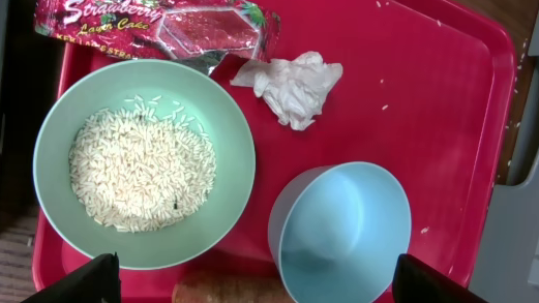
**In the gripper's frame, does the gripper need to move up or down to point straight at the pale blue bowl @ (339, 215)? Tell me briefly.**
It's down in the gripper's frame.

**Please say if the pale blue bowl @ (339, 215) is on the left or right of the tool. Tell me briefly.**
Right for the pale blue bowl @ (339, 215).

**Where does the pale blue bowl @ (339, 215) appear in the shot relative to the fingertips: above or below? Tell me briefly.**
The pale blue bowl @ (339, 215) appears above the fingertips in the shot.

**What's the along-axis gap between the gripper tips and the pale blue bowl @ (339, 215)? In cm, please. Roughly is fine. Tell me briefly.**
17cm in the pointing direction.

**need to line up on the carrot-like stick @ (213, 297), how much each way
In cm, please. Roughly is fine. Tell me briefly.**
Translate 3cm left and 11cm down.

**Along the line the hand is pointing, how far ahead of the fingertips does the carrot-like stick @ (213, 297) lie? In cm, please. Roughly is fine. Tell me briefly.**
9cm forward.

